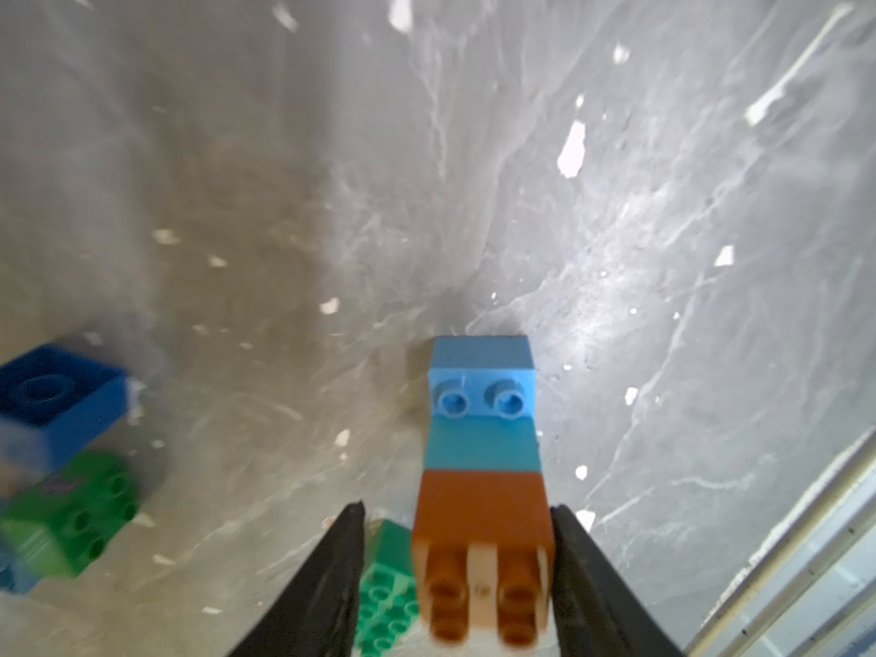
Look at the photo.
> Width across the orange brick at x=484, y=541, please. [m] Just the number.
0.031
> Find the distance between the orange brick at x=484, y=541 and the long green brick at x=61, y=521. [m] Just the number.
0.170
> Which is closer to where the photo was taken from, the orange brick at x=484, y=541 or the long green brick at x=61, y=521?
orange brick
